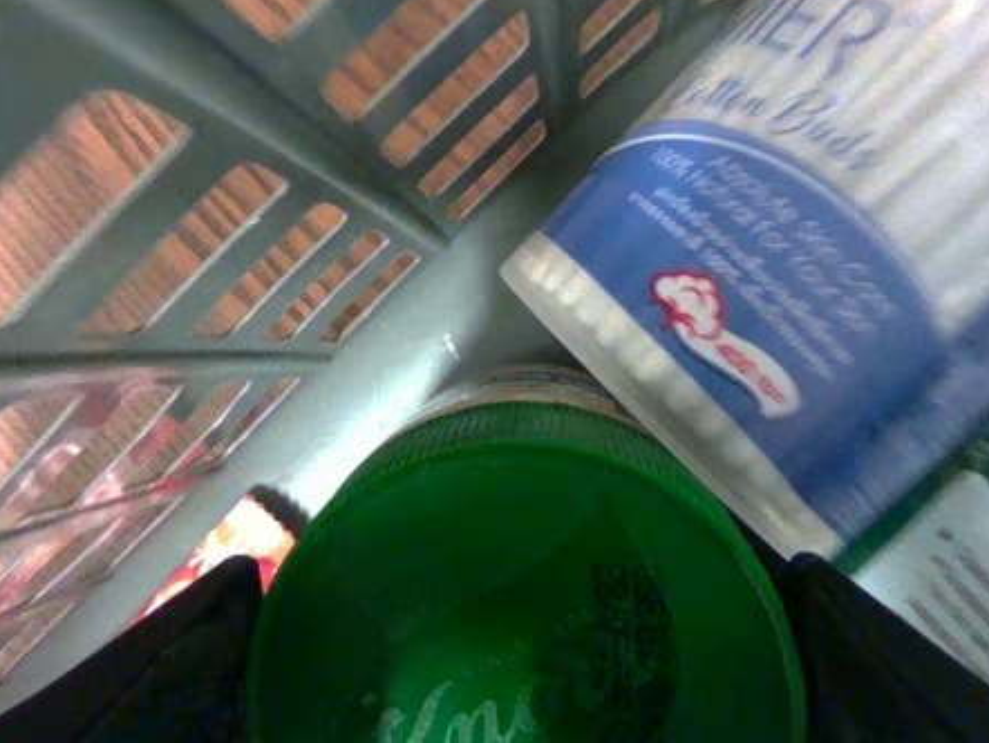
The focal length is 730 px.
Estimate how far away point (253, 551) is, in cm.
17.0
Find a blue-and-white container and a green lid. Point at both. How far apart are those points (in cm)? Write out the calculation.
Blue-and-white container: pixel (907, 180), depth ≈ 9.3 cm
Green lid: pixel (524, 596), depth ≈ 8.3 cm
Gap in the image plane ≈ 7.0 cm
Depth gap = 9.3 - 8.3 = 1.0 cm
Straight-line distance = √(gap in the image plane² + depth gap²) = √(7.0² + 1.0²) = 7.1 cm
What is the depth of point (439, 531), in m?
0.082
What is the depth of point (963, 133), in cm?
9.3
